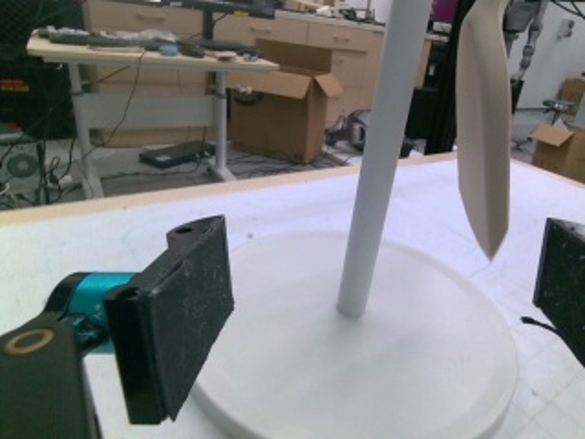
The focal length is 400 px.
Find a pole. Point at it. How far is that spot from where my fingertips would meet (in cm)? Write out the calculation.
Where the fingertips would meet: at (377, 245), depth: about 11.4 cm
Pole: at (377, 156), depth: about 20.6 cm
Ahead = object depth - fingertip depth = 20.6 - 11.4 = 9.2 cm
Right of the fingertips: about 0.8 cm
Down from the fingertips: about -4.0 cm
Straight-line distance = sqrt(ahead^2 + right^2 + down^2) = sqrt(9.2^2 + 0.8^2 + (-4.0)^2) = 10.1 cm
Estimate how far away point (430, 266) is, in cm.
32.1
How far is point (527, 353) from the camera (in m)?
0.258
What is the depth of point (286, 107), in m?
2.340
